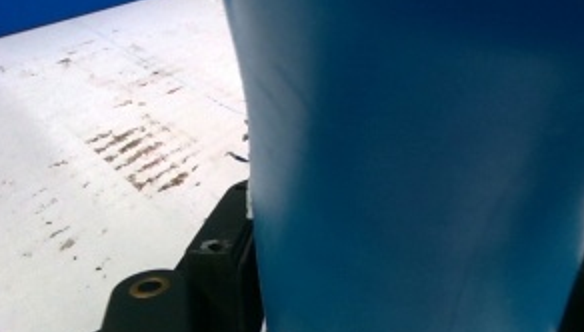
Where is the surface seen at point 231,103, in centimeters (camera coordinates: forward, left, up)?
(28.3, 3.8, 4.0)

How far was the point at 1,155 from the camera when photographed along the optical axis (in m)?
0.254

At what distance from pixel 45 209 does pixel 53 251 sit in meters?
0.030

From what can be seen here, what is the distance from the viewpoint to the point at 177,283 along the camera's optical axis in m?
0.072

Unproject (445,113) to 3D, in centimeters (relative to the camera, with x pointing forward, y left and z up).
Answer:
(4.3, -1.6, 0.5)

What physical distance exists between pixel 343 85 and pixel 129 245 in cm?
17.5

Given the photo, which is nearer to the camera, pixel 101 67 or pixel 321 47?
pixel 321 47

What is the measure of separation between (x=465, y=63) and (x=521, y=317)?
4.2cm

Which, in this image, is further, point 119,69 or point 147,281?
point 119,69

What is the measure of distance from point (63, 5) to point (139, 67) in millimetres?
129

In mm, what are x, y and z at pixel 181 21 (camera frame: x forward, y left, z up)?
(397, 95, 126)

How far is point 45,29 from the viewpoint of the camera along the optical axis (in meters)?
0.395

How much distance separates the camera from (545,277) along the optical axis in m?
0.058

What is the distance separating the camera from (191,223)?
0.668 ft

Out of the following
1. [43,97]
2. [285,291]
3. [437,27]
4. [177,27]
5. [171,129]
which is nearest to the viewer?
[437,27]

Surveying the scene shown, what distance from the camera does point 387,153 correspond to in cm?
4.7

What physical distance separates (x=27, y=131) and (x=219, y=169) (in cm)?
12.4

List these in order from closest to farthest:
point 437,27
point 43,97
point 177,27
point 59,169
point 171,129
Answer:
point 437,27 → point 59,169 → point 171,129 → point 43,97 → point 177,27

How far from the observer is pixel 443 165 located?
4.6cm

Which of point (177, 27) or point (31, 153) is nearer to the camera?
point (31, 153)

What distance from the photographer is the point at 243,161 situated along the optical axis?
0.777ft

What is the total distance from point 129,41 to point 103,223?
0.208m

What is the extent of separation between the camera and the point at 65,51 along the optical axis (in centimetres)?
35.7
